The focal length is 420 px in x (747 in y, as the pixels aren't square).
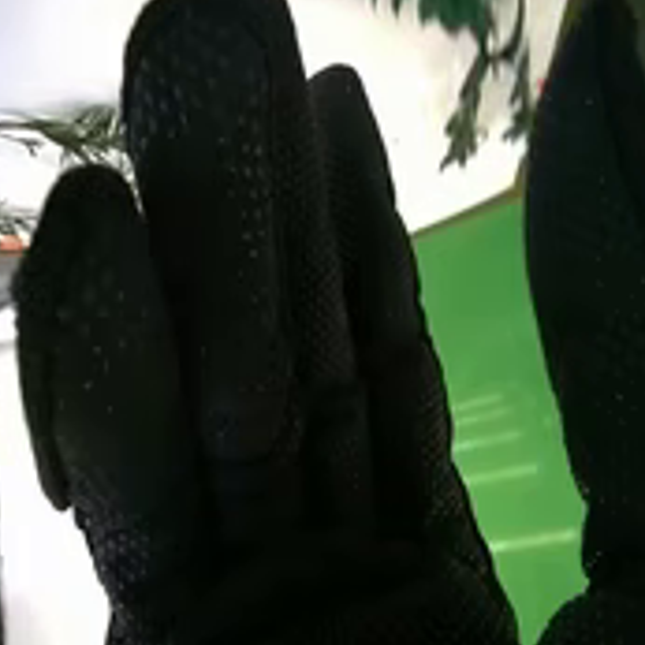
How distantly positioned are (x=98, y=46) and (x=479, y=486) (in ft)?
4.146

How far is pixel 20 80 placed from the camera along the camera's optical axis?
14.3cm

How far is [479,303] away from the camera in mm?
1257

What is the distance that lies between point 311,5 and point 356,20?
0.022m

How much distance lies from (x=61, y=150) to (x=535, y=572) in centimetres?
129.7

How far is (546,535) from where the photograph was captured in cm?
117.6

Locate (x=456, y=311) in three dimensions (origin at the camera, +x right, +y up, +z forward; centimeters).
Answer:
(39.9, 1.9, 128.1)

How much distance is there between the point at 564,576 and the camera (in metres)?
1.154

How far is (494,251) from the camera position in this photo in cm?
124.7

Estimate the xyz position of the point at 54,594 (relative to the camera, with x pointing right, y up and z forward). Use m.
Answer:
(-1.887, -1.076, 2.859)

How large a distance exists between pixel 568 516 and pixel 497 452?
7.57 inches

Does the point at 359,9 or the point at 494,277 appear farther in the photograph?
the point at 494,277

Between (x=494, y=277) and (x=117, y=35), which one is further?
(x=494, y=277)

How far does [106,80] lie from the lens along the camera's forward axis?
15.5 centimetres

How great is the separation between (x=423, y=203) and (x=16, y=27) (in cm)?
32.6

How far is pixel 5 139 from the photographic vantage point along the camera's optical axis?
6.50 inches

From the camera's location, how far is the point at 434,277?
1313 mm

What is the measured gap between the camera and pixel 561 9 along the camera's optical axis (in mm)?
201

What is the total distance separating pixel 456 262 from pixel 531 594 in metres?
0.560

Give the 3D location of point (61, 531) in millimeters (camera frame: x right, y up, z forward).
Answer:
(-1830, -823, 2855)
